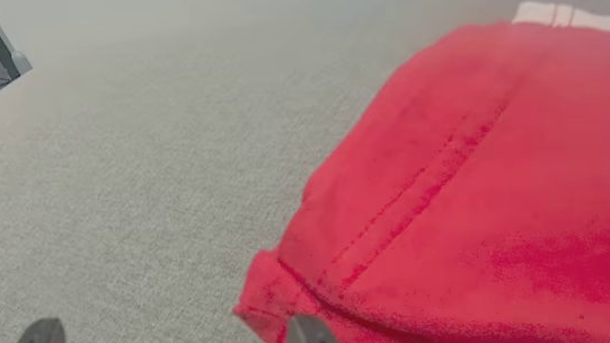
Please report the distance between the lens and the surface at column 376, row 282. A rough figure will do.
11 centimeters

farther from camera: the surface at column 152, row 70 than the surface at column 597, row 256? Write 1 for yes and 0 for no.
1

does the camera sit more than 30 centimeters from the surface at column 460, row 97
Write 1 for yes and 0 for no.
0

The surface at column 285, row 279 is how far from the camera? A rough figure will do.
11 centimeters

